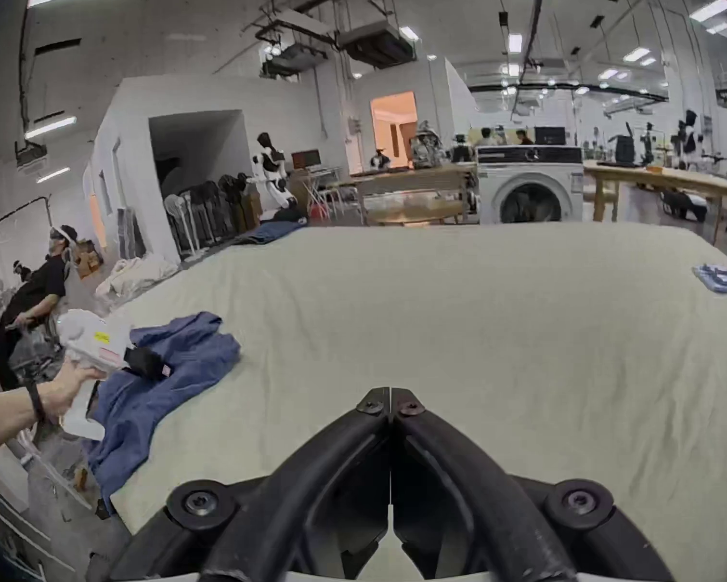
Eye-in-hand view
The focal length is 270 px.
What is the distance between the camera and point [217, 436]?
12.7 inches
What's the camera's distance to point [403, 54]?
178.0 inches
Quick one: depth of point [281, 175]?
155.6 inches
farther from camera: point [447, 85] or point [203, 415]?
Point [447, 85]
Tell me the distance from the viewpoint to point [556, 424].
9.5 inches
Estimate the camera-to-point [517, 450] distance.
9.2 inches
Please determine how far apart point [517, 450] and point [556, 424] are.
2.4 inches
